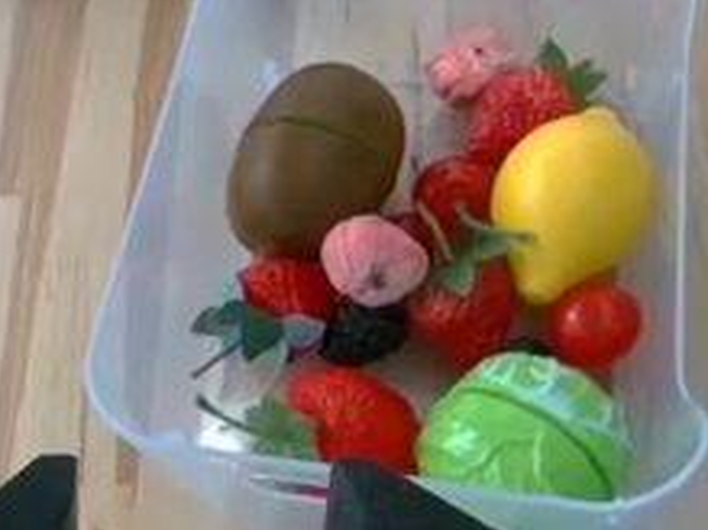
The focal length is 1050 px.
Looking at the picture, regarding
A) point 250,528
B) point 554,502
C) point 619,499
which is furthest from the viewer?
point 250,528

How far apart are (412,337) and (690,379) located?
0.255 feet

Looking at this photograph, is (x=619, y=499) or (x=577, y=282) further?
(x=577, y=282)

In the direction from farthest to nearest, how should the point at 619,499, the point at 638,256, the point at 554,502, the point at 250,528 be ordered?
1. the point at 638,256
2. the point at 250,528
3. the point at 619,499
4. the point at 554,502

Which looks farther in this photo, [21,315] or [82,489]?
[21,315]

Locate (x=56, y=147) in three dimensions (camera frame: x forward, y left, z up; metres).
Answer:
(0.392, 0.114, 0.046)

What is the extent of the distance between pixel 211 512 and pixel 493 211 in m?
0.120

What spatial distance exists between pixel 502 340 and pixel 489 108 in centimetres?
7.0

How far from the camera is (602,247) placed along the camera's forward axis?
0.309m

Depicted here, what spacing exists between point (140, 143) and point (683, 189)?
0.603ft

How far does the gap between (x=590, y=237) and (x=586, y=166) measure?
0.019 meters

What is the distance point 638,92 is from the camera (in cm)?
38.0

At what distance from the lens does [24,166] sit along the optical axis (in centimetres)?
38.8

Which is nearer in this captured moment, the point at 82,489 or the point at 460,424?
the point at 460,424

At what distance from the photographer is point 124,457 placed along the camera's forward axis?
0.320 meters

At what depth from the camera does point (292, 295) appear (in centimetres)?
31.9

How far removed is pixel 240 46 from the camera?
0.400 m

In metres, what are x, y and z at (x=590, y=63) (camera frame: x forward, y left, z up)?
(0.360, -0.072, 0.063)

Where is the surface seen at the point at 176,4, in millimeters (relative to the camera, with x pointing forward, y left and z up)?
(428, 73, 106)

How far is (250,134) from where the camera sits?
32.8 centimetres

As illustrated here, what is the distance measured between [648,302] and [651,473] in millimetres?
55

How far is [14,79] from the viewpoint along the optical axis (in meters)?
0.414

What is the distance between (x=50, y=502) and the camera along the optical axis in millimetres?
87
